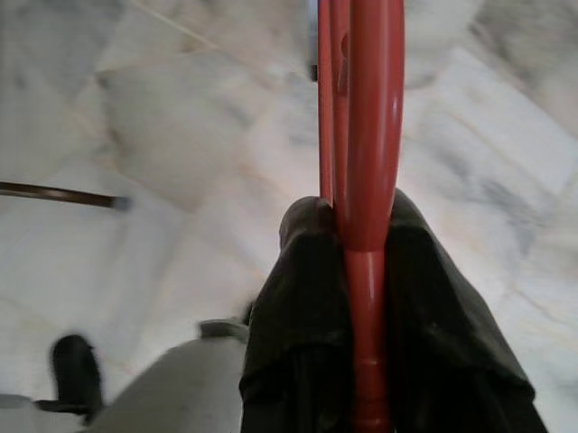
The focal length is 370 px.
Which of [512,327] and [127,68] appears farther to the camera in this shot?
[127,68]

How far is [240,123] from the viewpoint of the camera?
26.76 inches

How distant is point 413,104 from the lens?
2.240ft

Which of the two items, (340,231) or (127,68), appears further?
(127,68)

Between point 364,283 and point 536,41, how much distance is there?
900 millimetres

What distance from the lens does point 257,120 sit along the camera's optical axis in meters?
0.68

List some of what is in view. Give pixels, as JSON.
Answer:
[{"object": "red plastic hanger", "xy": [366, 180]}]

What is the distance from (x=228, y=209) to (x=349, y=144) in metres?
0.60

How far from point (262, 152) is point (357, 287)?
617mm

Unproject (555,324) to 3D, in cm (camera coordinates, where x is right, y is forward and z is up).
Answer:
(46.0, 62.4, -19.5)

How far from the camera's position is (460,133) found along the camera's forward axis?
675mm

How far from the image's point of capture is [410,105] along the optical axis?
68.2 cm

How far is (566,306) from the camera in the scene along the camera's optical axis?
2.062 feet

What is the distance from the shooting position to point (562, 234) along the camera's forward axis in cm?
64.8

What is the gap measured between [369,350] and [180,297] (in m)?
0.61

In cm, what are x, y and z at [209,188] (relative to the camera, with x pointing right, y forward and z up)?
(-14.3, 65.9, 4.1)

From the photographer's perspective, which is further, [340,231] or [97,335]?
[97,335]

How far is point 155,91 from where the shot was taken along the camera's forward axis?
752 millimetres
